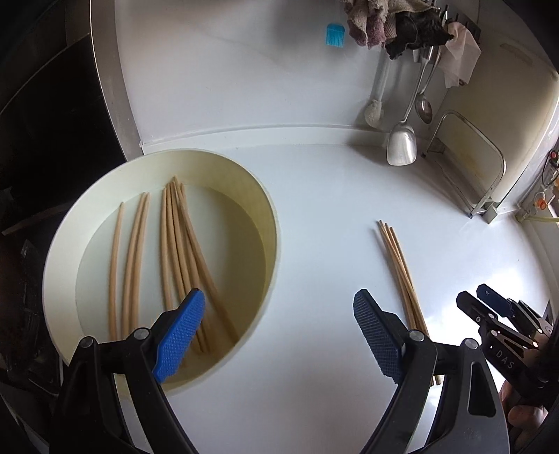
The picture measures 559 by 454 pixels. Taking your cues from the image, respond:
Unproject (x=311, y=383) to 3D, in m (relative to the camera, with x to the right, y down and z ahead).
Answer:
(0.031, 0.149, 0.174)

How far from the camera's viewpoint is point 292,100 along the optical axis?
342 mm

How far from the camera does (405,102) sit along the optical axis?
0.356 metres

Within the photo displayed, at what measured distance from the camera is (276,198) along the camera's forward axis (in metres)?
0.315

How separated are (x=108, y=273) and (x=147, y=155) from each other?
16.4cm

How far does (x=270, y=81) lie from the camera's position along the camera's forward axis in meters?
0.304

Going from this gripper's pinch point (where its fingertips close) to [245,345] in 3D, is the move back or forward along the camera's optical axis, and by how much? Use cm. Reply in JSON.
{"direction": "forward", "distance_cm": 6.3}

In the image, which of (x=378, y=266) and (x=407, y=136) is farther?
(x=407, y=136)

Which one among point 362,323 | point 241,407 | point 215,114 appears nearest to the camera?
point 362,323

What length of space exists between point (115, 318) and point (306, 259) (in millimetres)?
235

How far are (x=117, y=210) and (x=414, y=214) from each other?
479mm

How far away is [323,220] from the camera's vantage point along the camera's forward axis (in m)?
0.296

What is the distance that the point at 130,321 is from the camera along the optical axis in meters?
0.167

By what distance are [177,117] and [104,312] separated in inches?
13.13

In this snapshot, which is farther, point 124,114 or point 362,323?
point 124,114

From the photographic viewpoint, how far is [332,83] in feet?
1.049

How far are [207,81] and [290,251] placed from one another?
1.010 ft

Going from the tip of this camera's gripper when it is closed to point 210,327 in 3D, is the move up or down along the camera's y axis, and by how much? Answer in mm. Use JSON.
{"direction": "down", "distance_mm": 52}

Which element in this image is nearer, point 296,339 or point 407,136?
point 296,339

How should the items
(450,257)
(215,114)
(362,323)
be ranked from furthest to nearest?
(215,114)
(450,257)
(362,323)

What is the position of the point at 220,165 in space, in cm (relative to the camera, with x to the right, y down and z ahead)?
(-7.2, -8.3, 24.8)

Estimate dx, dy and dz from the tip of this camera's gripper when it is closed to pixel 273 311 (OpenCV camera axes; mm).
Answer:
(-7, 48, 88)

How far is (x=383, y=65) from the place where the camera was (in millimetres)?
285

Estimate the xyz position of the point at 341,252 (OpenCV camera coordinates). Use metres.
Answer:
(0.079, 0.024, 0.267)

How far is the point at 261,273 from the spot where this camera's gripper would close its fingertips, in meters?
0.089

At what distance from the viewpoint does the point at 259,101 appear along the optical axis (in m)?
0.332

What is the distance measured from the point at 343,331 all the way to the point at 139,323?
21.5 cm
